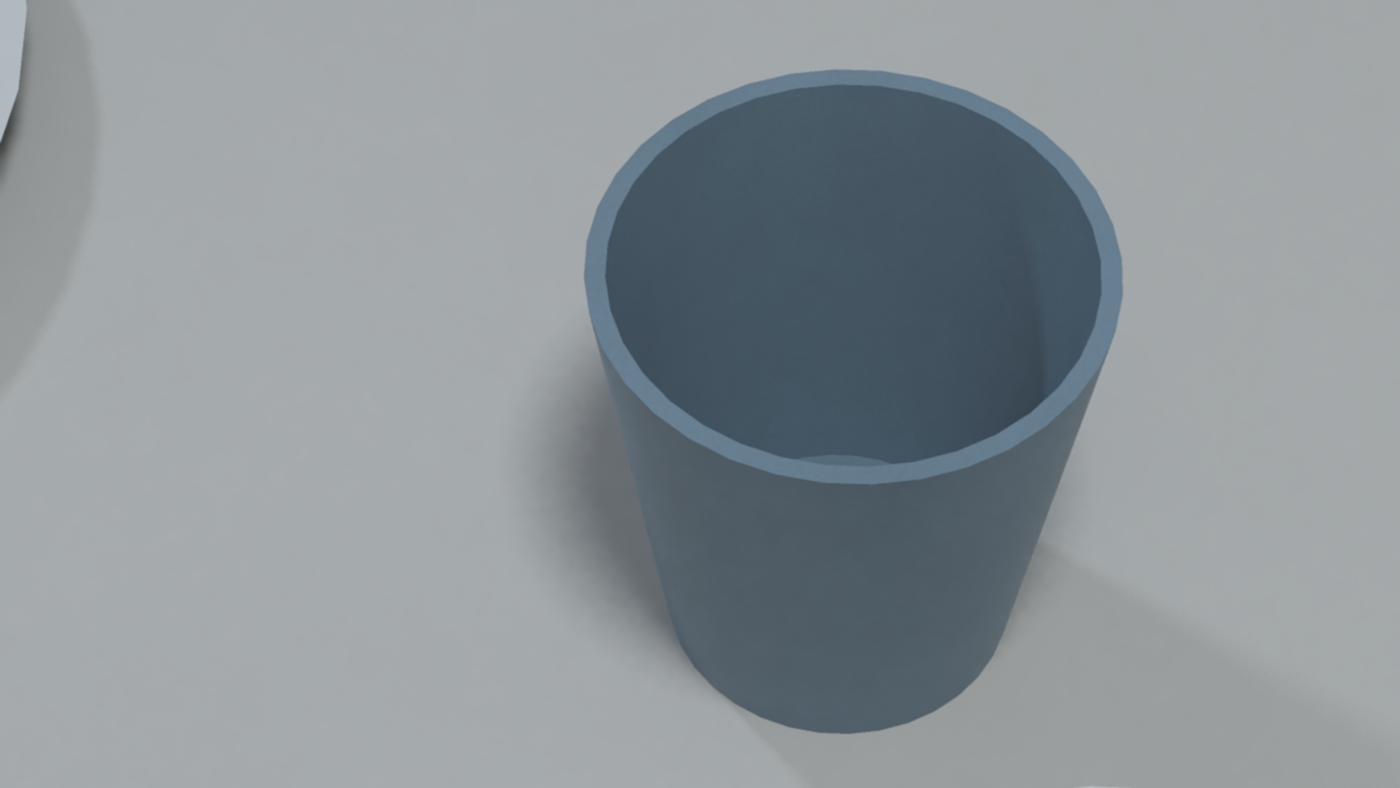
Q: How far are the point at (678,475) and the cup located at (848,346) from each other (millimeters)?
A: around 70 mm
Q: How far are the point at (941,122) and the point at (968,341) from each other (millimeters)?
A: around 40 mm
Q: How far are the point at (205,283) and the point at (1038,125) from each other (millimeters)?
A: around 143 mm
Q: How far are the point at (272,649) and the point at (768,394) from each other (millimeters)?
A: around 86 mm
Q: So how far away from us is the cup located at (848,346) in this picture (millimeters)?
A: around 640 mm
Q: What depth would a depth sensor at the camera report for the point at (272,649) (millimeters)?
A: around 638 mm
